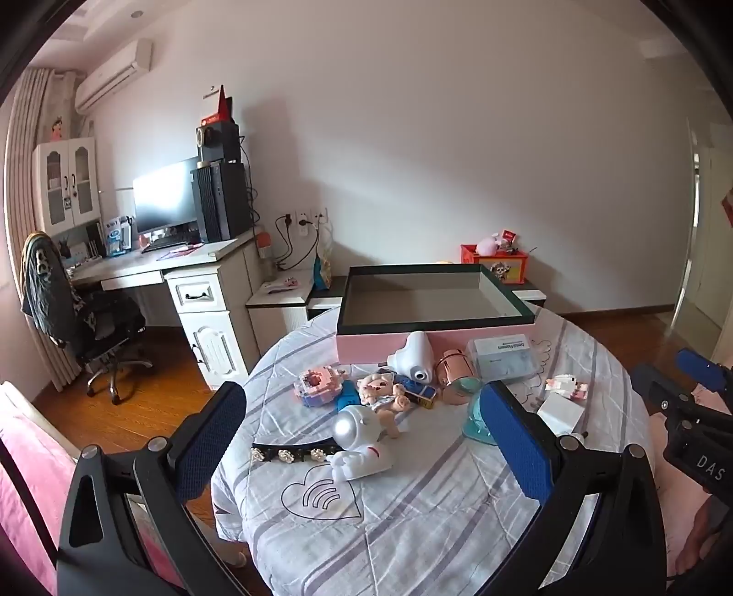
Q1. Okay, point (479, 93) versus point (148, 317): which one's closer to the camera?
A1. point (479, 93)

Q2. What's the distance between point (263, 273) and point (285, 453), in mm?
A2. roughly 1325mm

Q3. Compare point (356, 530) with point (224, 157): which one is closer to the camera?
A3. point (356, 530)

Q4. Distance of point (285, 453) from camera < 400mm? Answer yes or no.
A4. yes

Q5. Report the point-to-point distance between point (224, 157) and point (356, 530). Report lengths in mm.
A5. roughly 1396mm

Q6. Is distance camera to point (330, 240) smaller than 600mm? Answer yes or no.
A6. no

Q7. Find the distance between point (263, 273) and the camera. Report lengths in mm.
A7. roughly 1443mm

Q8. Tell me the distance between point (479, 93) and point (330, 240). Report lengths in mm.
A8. roughly 1207mm

